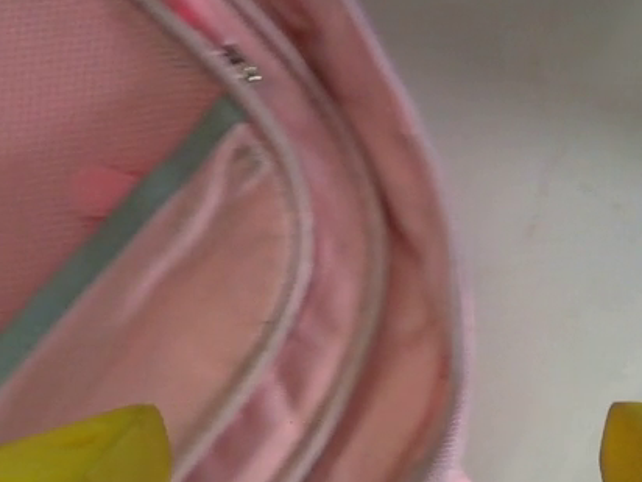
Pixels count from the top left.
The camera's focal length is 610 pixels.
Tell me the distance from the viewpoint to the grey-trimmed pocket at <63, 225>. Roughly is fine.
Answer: Approx. 0.17 m.
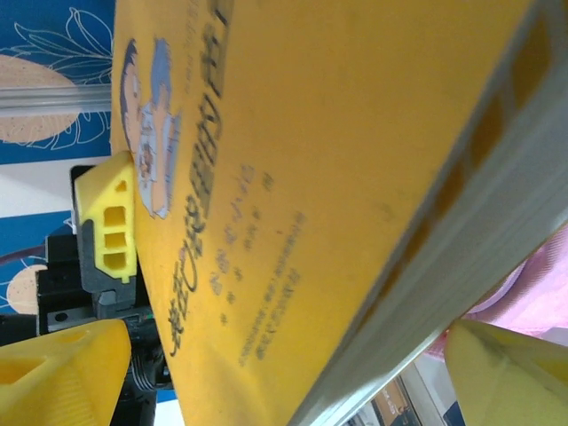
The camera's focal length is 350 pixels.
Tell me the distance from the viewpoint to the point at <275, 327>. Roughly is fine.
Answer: Approx. 0.07 m.
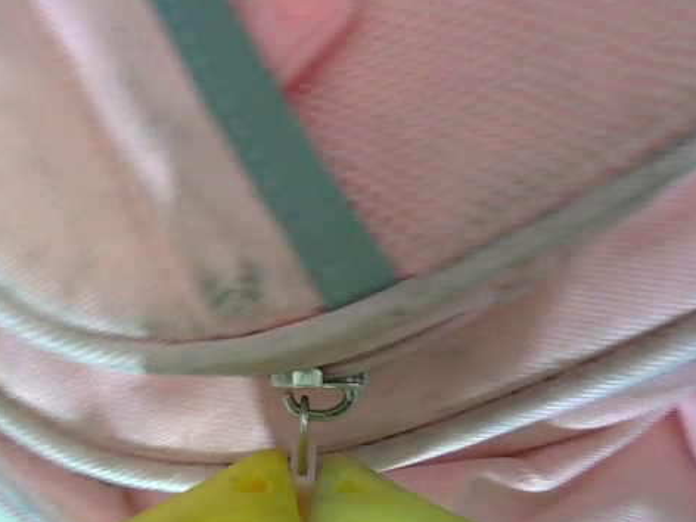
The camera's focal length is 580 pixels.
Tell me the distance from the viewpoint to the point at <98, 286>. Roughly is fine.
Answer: Approx. 0.09 m.
